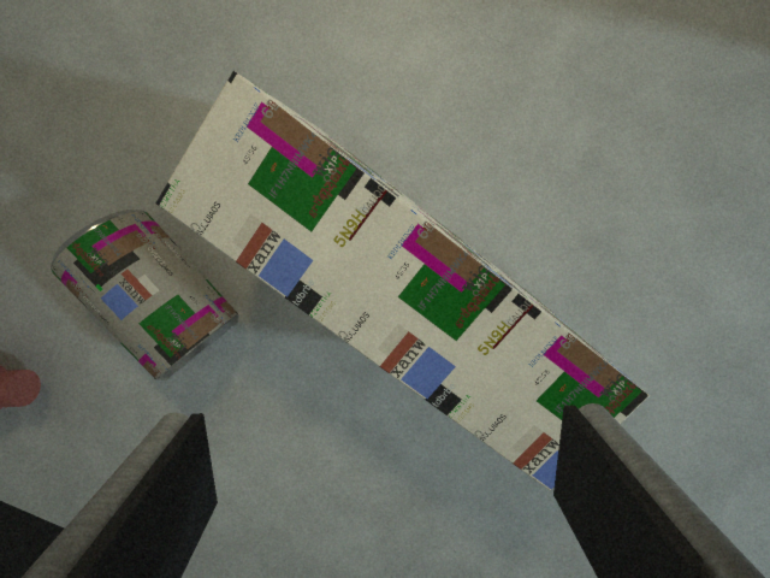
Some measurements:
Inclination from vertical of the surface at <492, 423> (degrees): 90
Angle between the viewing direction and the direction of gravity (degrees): 14
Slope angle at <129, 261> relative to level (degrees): 40
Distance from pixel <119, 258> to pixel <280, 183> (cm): 16.9
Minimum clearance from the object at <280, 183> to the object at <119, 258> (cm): 7.3
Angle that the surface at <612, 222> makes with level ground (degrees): 0
